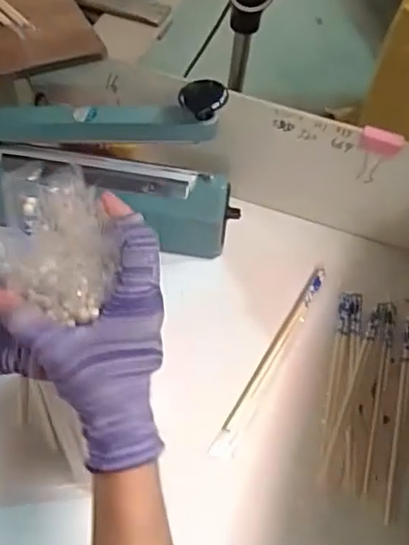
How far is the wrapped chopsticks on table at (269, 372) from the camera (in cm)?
58.7
